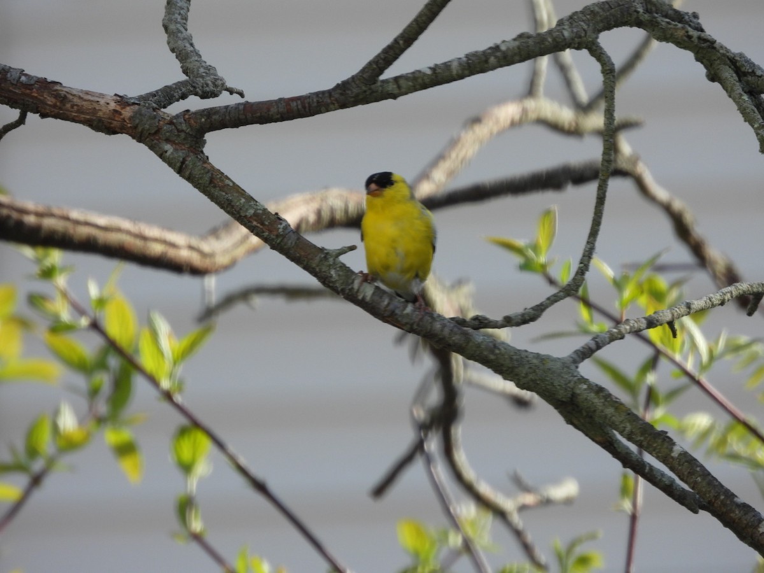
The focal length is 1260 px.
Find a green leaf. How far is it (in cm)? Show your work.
Position in the image: (125, 451)
Endpoints: (111, 425), (140, 481)
Size in the image = √((140 − 111)² + (481 − 425)²) = 63 px
Physical size ≈ 5.2 cm
Depth = focal length × physical size / size in the image = 1260 × 5.2 / 63 = 104.0 cm
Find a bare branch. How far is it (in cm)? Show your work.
Position in the image: (594, 221)
Endpoints: (530, 321), (612, 65)
Size in the image = √((612 − 530)² + (321 − 65)²) = 269 px
Physical size ≈ 16.1 cm
Depth = focal length × physical size / size in the image = 1260 × 16.1 / 269 = 75.4 cm
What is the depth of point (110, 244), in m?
0.927
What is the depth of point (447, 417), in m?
1.180
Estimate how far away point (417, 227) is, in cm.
125.0
